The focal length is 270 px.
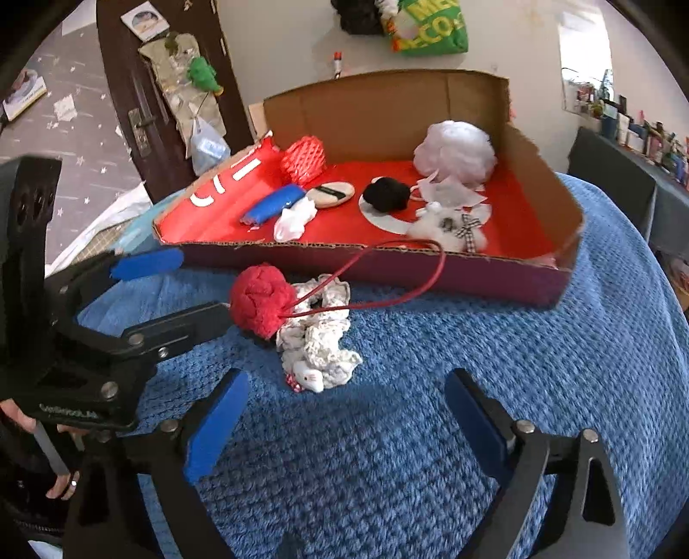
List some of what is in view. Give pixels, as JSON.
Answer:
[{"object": "thin red cord", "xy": [414, 275]}]

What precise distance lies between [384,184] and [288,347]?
0.533 ft

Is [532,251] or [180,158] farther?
[180,158]

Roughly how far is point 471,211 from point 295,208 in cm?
16.6

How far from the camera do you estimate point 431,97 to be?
0.251 metres

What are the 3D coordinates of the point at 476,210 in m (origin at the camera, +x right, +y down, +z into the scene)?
(0.125, -0.084, 0.220)

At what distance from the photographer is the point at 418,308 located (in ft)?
0.522

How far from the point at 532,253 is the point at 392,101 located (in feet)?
0.874

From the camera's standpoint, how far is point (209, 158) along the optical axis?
1.020 meters

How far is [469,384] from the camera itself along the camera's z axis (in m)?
0.087

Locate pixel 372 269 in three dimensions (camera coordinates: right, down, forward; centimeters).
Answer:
(1.6, -1.8, 16.0)

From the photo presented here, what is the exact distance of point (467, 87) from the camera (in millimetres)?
221

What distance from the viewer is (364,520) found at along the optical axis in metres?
0.084

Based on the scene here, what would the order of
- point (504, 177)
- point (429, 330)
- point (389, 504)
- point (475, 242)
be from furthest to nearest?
1. point (504, 177)
2. point (475, 242)
3. point (429, 330)
4. point (389, 504)

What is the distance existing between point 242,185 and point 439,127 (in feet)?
0.855

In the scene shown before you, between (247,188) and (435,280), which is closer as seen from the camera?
(435,280)

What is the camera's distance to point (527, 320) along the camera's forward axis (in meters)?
0.135

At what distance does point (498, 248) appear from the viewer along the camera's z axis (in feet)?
0.587
